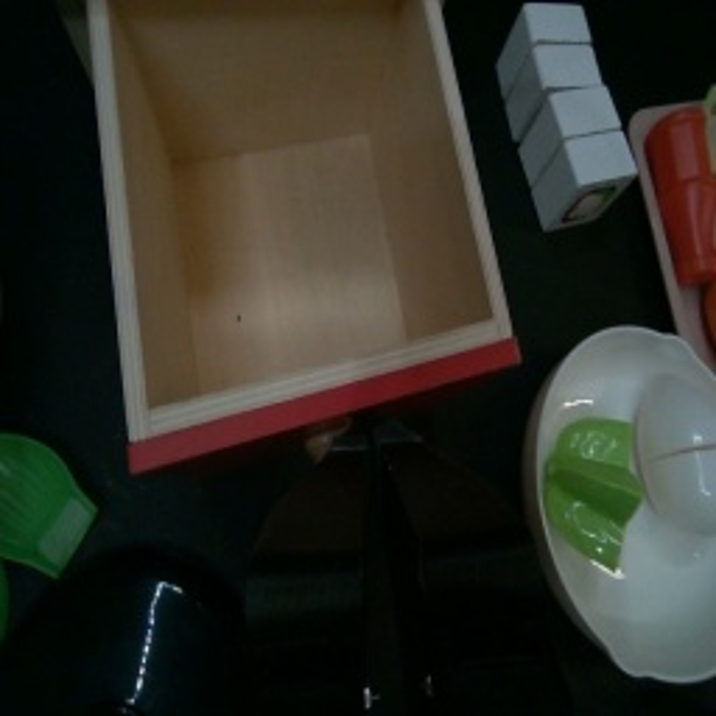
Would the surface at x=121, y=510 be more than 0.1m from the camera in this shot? yep
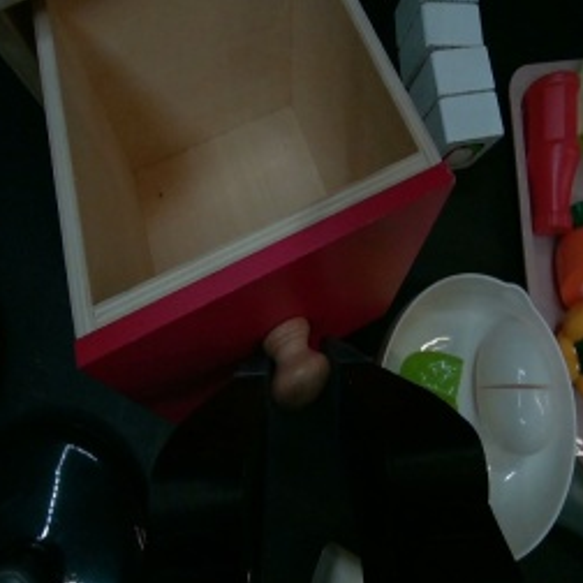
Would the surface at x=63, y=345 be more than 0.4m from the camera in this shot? nope
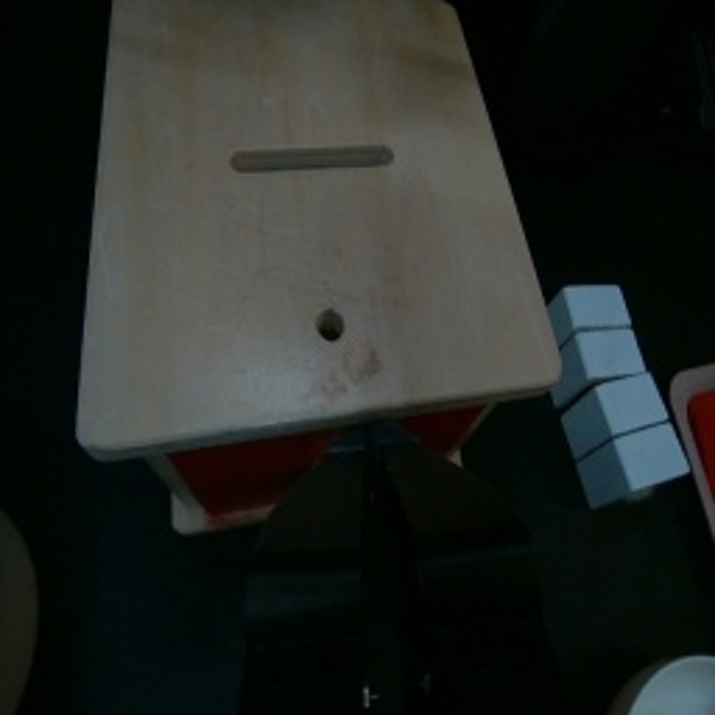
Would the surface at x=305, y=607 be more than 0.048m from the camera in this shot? yep
